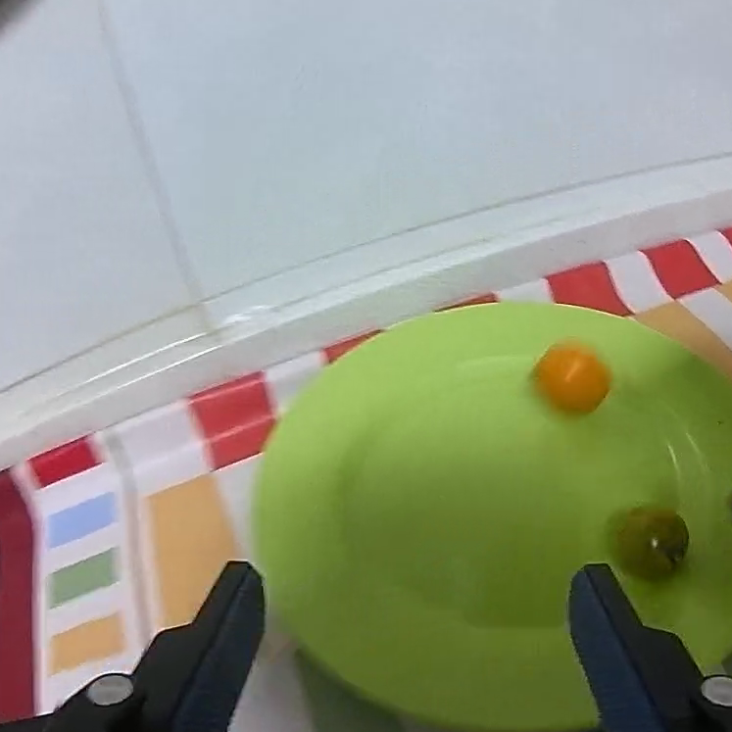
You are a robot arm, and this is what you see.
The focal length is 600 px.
If you use the orange cherry tomato seen at x=572, y=378 as a reference, is the lime-green plate seen at x=423, y=609 on the left or the right in the photo?
Answer: Left
Would you say the orange cherry tomato seen at x=572, y=378 is wider than 7 cm? Answer yes or no.
Answer: No
Toward the orange cherry tomato seen at x=572, y=378, does the lime-green plate seen at x=423, y=609 need to move up or down in the image?
Answer: Up
